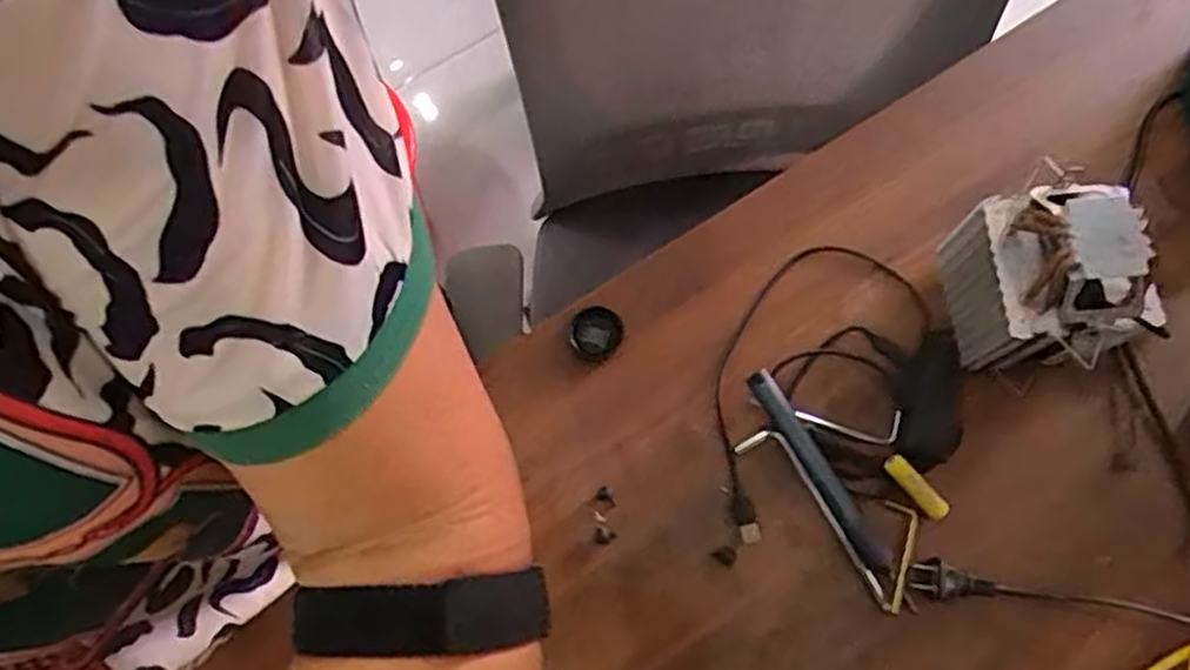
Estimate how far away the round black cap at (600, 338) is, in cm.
58.8
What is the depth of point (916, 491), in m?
0.534
